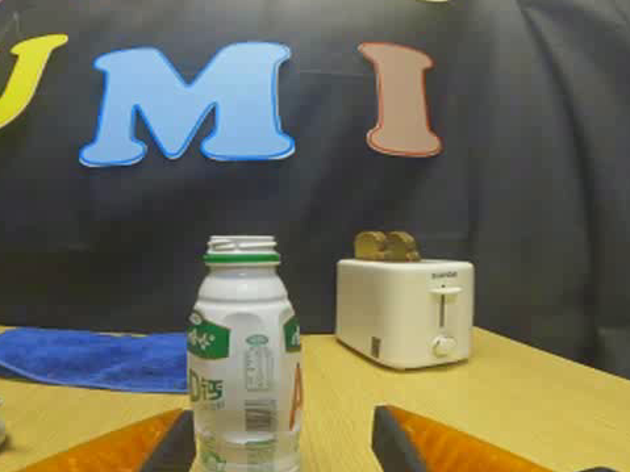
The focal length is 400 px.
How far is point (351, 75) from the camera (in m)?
0.59
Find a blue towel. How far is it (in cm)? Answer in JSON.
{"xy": [74, 359], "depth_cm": 41.0}
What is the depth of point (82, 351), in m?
0.43
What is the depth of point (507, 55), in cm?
55.4
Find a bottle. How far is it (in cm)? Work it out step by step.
Location: (242, 326)
Opposite edges: (189, 366), (299, 363)
Apparent span = sqrt((299 - 189)^2 + (366 - 363)^2) = 110 px
True span: about 5.9 cm
Depth = focal length * true span / apparent span = 400 * 5.9 / 110 = 21.5 cm
